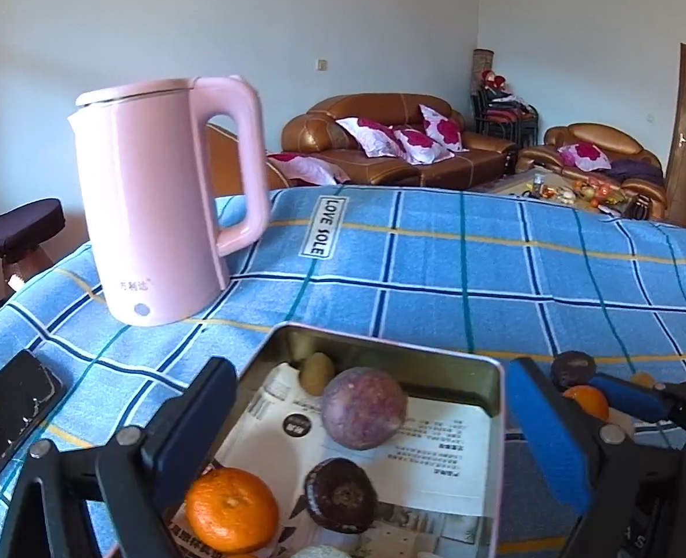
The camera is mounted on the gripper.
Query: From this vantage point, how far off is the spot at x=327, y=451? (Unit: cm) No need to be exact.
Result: Maybe 20 centimetres.
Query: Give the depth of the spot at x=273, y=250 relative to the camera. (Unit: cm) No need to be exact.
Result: That's 39 centimetres.
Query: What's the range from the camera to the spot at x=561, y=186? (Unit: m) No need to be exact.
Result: The camera is 1.71 metres from the spot at x=561, y=186.
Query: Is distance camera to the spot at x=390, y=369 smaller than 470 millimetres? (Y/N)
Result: Y
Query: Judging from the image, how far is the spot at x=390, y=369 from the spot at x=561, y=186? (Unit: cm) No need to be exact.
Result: Roughly 200 centimetres.
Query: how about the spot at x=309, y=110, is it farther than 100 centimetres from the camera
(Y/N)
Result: Y
